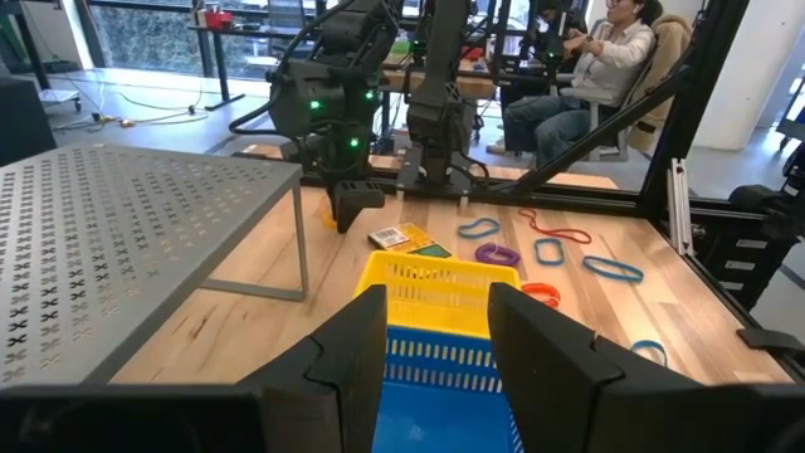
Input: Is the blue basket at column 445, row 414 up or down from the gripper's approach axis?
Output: To aim directly at the blue basket at column 445, row 414, the end effector must shift, in its own frame, down.
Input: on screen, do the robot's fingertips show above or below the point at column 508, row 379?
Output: In the 2D image, the robot's fingertips are above the point at column 508, row 379.
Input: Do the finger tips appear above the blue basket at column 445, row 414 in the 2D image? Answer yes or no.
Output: Yes.
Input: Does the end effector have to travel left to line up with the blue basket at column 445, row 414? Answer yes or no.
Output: no
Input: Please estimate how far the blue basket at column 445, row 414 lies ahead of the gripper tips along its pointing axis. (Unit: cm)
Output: Only counting the approach direction, the blue basket at column 445, row 414 is forward of the fingertip plane by 16.2 cm.
